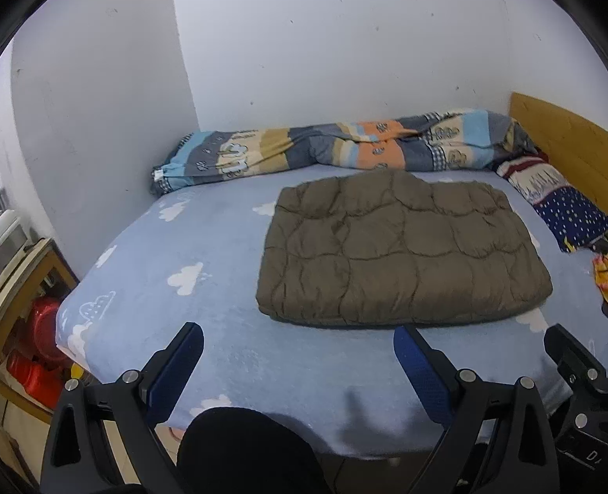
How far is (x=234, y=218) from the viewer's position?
657 millimetres

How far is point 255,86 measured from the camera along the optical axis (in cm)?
109.3

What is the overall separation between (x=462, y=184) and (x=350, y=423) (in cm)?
47.1

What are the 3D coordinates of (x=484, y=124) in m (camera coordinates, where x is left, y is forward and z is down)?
(-0.728, 0.672, -0.503)

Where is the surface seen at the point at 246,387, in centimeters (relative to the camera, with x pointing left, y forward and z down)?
(7.9, 28.8, 19.5)

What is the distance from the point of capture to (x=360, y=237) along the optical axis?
1.188 ft

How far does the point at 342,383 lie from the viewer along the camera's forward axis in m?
0.282

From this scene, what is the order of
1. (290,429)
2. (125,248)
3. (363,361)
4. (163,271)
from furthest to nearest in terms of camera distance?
(125,248) → (163,271) → (363,361) → (290,429)

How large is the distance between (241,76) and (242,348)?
1.342m

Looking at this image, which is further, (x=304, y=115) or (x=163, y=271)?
(x=304, y=115)

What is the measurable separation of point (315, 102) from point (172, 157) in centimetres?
78.2

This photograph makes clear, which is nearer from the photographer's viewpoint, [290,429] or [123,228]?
[290,429]

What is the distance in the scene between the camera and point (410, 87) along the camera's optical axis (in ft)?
3.242

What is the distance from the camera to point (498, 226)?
340mm

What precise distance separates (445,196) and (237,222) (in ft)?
1.681

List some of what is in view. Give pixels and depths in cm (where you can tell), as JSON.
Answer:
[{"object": "wooden shelf", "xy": [19, 292]}, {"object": "starry blue pillow", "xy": [570, 206]}, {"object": "bed", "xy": [206, 308], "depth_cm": 40.9}, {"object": "rolled striped duvet", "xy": [340, 147], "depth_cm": 81.8}, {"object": "olive-brown quilted puffer garment", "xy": [403, 248], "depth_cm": 33.0}]

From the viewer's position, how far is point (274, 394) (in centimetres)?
27.8

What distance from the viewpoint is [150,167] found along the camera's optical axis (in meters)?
0.885
